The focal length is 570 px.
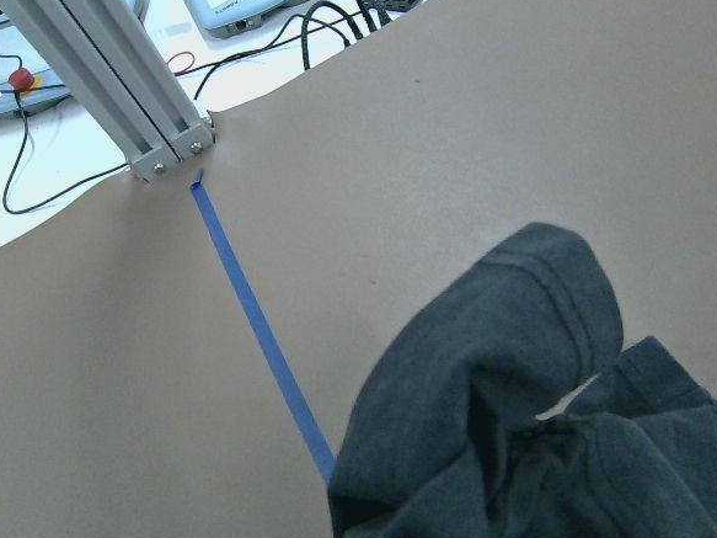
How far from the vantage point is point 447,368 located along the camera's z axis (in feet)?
0.530

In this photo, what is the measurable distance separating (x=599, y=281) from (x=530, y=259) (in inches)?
0.98

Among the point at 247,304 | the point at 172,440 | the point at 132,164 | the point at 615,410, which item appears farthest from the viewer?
the point at 132,164

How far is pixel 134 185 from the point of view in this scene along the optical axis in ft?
1.484

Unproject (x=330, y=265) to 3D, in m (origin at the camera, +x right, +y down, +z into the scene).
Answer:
(-0.018, -0.002, 0.364)

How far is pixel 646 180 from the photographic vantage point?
33.6cm

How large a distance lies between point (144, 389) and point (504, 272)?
0.855 feet

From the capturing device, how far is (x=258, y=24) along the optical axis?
2.350 ft

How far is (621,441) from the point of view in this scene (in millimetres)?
180

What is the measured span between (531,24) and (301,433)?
13.60 inches

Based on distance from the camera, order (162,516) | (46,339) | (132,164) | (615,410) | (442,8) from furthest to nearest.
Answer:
(442,8)
(132,164)
(46,339)
(162,516)
(615,410)

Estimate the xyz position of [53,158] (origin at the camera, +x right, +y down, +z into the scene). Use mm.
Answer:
(-368, -134, 690)

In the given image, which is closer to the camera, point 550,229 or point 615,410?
point 550,229

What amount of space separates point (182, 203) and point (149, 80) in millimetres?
89

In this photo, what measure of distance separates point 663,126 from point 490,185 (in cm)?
11.2

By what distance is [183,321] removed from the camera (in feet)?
1.214

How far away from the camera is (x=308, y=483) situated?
0.952ft

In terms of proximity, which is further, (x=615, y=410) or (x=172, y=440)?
(x=172, y=440)

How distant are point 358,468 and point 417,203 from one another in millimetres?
233

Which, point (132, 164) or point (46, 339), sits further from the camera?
point (132, 164)

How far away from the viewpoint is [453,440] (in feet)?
0.523

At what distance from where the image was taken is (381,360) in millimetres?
179

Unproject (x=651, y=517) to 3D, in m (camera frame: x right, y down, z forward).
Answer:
(0.090, 0.076, 0.173)
